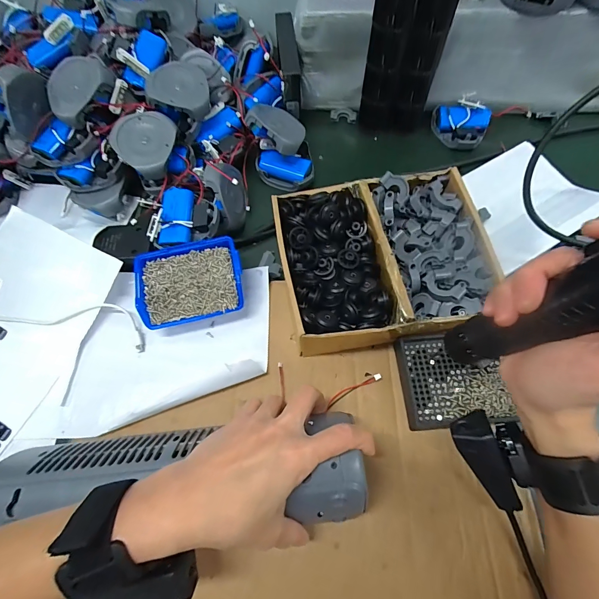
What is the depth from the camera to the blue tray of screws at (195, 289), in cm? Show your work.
Opposite edges: (134, 294), (242, 272)
True size parallel to the image plane ~ 12.1 cm
Apparent size = sqrt((242 - 134)**2 + (294 - 272)**2) = 110 px
Focal length ~ 340 px
Depth = focal length * true size / apparent size = 340 * 12.1 / 110 = 37.4 cm
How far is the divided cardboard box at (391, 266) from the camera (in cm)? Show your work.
Opposite edges: (285, 284), (492, 244)
True size parallel to the image plane ~ 22.5 cm
Apparent size = sqrt((492 - 285)**2 + (284 - 244)**2) = 211 px
Depth = focal length * true size / apparent size = 340 * 22.5 / 211 = 36.3 cm
